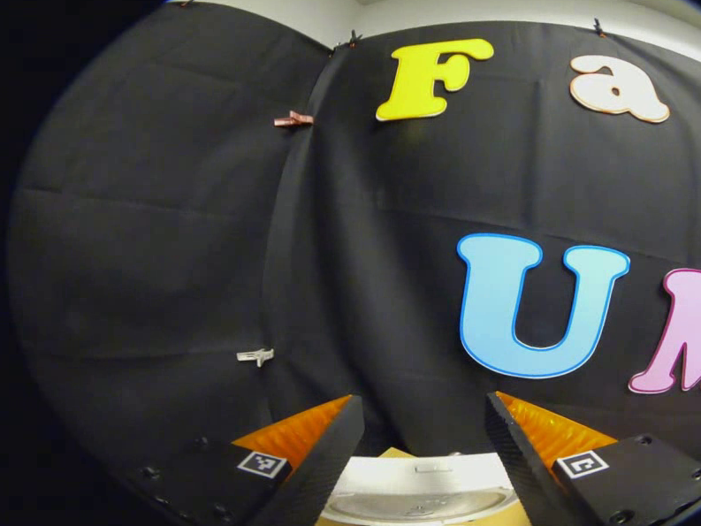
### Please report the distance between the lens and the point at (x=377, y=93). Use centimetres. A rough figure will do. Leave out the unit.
63

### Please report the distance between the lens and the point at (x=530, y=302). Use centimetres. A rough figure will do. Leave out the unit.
41

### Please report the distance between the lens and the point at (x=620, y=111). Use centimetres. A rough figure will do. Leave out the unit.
27

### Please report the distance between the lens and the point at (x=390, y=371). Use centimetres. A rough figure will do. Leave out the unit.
57

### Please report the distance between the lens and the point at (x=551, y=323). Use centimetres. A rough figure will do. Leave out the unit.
39

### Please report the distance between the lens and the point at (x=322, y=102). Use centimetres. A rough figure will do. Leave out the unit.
72

